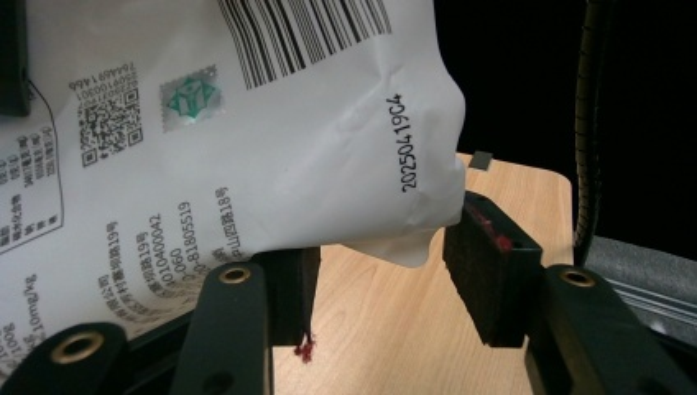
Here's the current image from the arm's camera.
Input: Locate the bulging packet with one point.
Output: (288,124)
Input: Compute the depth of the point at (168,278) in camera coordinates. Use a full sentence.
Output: As far as I can tell, the point at (168,278) is 75mm from the camera.
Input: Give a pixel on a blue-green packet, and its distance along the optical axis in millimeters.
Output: I can't spot any blue-green packet.
